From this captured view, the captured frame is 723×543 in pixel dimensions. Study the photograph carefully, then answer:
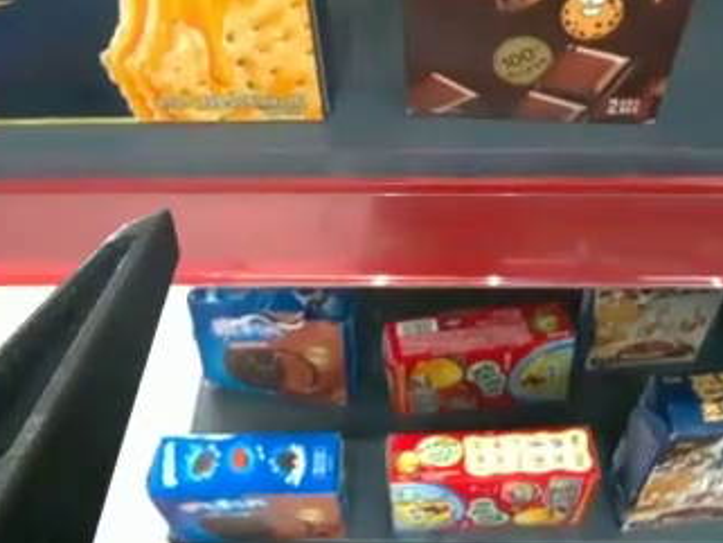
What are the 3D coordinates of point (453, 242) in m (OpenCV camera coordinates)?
(0.033, -0.010, 0.263)

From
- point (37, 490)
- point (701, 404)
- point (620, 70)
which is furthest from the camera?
point (701, 404)

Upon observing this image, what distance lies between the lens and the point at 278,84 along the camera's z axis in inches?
10.40

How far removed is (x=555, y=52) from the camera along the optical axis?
242 millimetres

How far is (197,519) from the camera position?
0.553 meters

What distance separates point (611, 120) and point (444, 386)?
0.376m

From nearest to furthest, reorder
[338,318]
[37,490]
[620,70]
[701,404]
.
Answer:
[37,490] → [620,70] → [701,404] → [338,318]

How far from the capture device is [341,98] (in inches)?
11.05

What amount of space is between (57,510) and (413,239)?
0.190 m

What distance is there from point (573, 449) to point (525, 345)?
0.090m

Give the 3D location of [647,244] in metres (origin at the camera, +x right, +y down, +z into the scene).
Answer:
(0.101, -0.010, 0.256)

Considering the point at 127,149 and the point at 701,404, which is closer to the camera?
the point at 127,149

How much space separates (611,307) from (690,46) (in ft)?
1.012

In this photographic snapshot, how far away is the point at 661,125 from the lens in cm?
25.6

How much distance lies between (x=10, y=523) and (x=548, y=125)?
0.740ft

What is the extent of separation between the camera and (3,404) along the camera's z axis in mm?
90

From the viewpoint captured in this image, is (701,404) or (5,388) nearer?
(5,388)

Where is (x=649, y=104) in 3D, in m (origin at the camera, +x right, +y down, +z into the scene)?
(0.101, -0.058, 0.252)

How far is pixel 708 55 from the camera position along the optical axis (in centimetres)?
27.9

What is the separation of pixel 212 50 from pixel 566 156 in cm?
12.6

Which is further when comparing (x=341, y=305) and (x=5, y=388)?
(x=341, y=305)

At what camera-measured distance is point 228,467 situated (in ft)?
1.760

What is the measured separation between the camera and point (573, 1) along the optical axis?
0.228m
